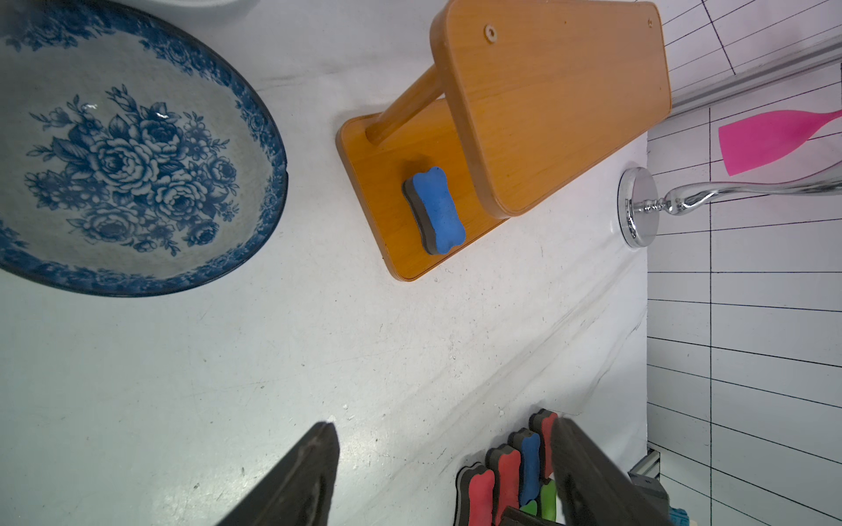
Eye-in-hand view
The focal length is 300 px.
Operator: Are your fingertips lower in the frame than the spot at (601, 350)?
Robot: yes
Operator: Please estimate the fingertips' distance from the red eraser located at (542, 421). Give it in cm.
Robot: 33.3
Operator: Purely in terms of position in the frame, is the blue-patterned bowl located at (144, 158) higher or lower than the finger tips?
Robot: higher
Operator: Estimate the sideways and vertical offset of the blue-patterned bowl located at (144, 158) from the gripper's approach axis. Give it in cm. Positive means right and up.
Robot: (-16.3, 6.3)
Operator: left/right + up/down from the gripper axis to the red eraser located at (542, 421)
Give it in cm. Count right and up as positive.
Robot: (13.3, -24.3)
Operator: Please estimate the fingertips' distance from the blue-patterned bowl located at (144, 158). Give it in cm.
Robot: 20.6
